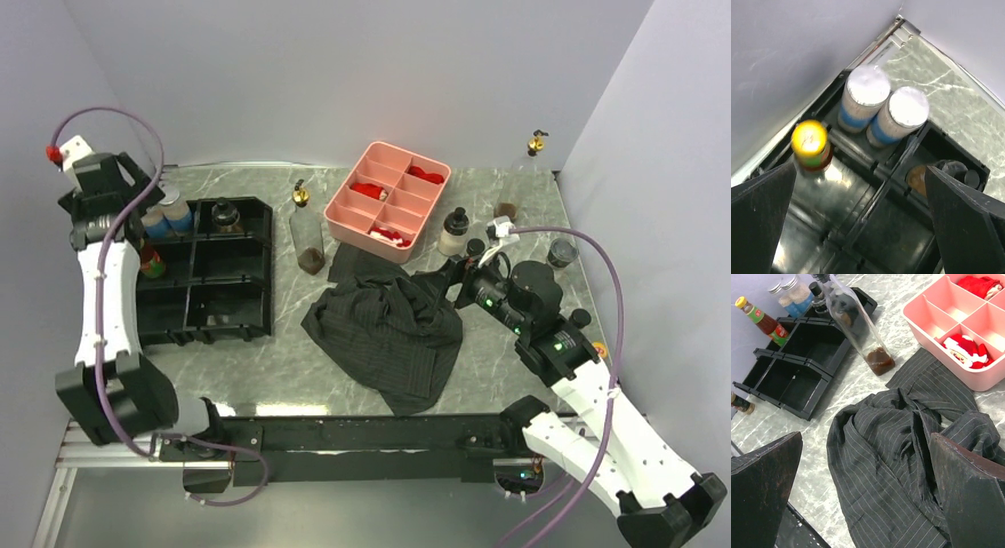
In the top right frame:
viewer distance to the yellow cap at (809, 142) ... 22.3 cm
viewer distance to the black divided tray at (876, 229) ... 40.3 cm
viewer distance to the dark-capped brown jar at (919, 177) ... 38.4 cm
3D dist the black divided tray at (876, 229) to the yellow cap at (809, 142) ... 24.6 cm
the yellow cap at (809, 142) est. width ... 3.8 cm
